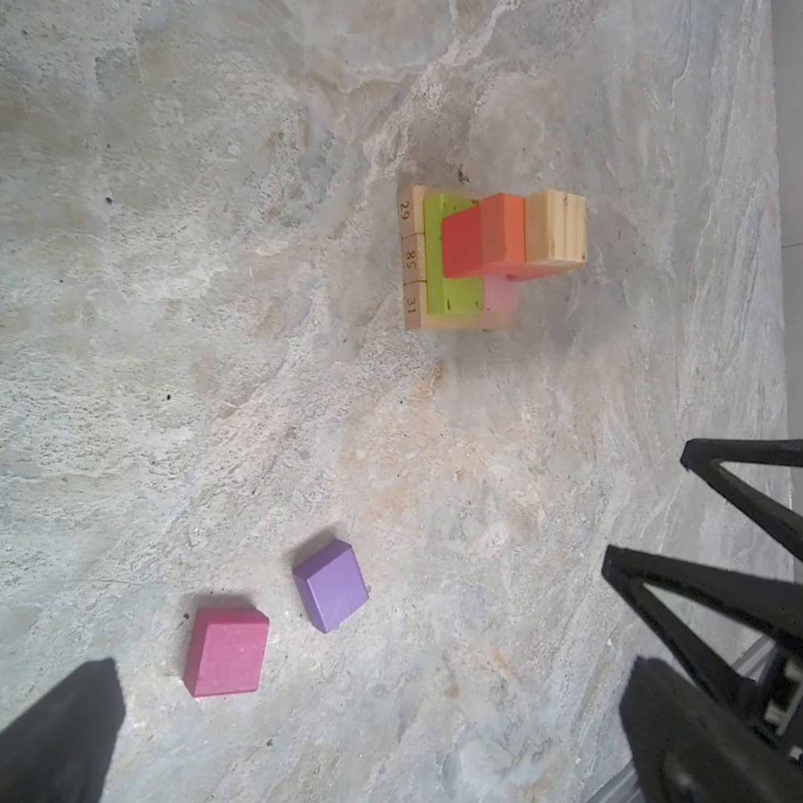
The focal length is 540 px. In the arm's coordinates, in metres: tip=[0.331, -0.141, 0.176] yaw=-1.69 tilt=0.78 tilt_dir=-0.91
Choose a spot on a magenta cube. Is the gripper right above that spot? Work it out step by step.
Magenta cube: pixel (230, 636)
Spot straight below the gripper: (138, 526)
Offset right in the image ≈ 0.036 m
Offset up in the image ≈ -0.047 m
Image right, in the arm's axes = (cos(yaw), sin(yaw)) = (cos(-1.69), sin(-1.69)) = (-0.119, -0.993)
Image up, in the arm's axes = (-sin(yaw), cos(yaw)) = (0.993, -0.119)
Move = offset right × image right + offset up × image up = 0.036 × (-0.119, -0.993) + (-0.047) × (0.993, -0.119) = (-0.051, -0.030) m
Target = tip + move = (0.331, -0.141) + (-0.051, -0.030) = (0.280, -0.171) m
Length of the move = √((-0.051)² + (-0.030)²) = 0.059 m
Lined up (within 0.02 m)? 0.059 ≥ 0.02, so no
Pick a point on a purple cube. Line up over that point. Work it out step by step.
Purple cube: pixel (332, 586)
Spot straight below the gripper: (138, 526)
Offset right in the image ≈ 0.088 m
Offset up in the image ≈ -0.037 m
Image right, in the arm's axes = (cos(yaw), sin(yaw)) = (cos(-1.69), sin(-1.69)) = (-0.119, -0.993)
Image up, in the arm's axes = (-sin(yaw), cos(yaw)) = (0.993, -0.119)
Move = offset right × image right + offset up × image up = 0.088 × (-0.119, -0.993) + (-0.037) × (0.993, -0.119) = (-0.047, -0.083) m
Target = tip + move = (0.331, -0.141) + (-0.047, -0.083) = (0.284, -0.224) m
Length of the move = √((-0.047)² + (-0.083)²) = 0.095 m
Lined up already (within 0.02 m)? 0.095 ≥ 0.02, so no
